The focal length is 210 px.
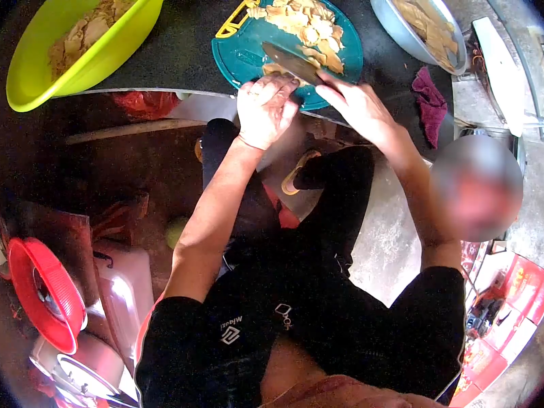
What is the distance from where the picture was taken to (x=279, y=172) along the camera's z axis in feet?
3.368

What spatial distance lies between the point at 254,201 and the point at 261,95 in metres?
0.338

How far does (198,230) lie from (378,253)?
4.293 feet

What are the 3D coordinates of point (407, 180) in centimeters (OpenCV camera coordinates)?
(20.2, -3.4, 26.3)

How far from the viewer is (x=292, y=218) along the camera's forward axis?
0.634m

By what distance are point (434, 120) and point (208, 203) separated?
21.87 inches

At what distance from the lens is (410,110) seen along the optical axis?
377mm

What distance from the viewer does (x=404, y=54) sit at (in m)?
0.336

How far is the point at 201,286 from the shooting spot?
0.272 metres

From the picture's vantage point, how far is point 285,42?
0.956 feet

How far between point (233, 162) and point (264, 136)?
6.8 centimetres

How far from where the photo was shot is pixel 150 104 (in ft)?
1.796

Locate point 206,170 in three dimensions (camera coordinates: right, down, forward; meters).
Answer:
(-0.170, -0.086, 0.518)

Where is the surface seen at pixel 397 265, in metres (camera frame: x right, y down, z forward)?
(0.951, 0.468, 1.333)

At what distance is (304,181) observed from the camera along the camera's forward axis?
94.1cm

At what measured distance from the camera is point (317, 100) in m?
0.329

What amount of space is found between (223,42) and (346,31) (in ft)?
0.822

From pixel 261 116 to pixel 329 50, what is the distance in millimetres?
196
